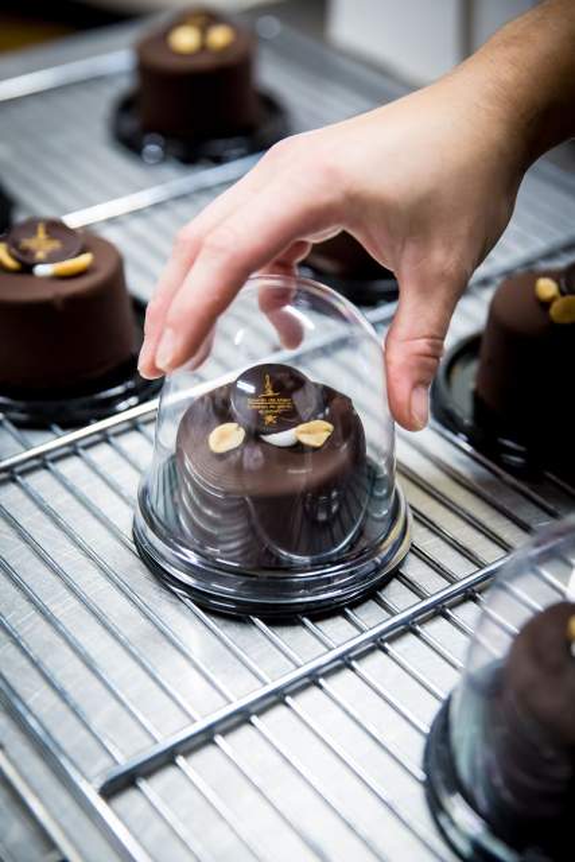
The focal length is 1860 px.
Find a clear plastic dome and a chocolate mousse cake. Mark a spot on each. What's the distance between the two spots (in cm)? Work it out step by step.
Clear plastic dome: at (278, 459), depth: about 60.6 cm
Chocolate mousse cake: at (271, 472), depth: about 60.4 cm
Difference across the image: about 0.4 cm
Depth difference = 60.6 - 60.4 = 0.2 cm
Distance = sqrt(difference across the image^2 + depth difference^2) = sqrt(0.4^2 + 0.2^2) = 0.4 cm
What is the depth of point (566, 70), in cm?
65.6
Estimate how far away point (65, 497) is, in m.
0.67
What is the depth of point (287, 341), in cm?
66.4
